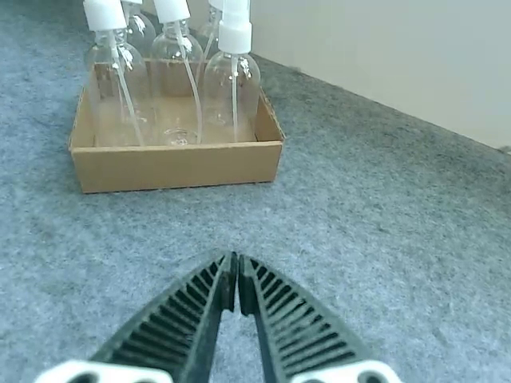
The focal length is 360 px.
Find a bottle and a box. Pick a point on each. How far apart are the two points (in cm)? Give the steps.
Bottle: at (117, 87), depth: about 26.4 cm
Box: at (130, 167), depth: about 26.4 cm
Offset across the image: about 6.0 cm
Depth offset = 26.4 - 26.4 = 0.0 cm
Distance = sqrt(offset across the image^2 + depth offset^2) = sqrt(6.0^2 + 0.0^2) = 6.0 cm
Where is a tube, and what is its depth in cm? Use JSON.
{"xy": [176, 23], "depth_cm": 25.7}
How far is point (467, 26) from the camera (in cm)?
36.2
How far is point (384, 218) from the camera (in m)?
0.297
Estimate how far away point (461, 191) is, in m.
0.337
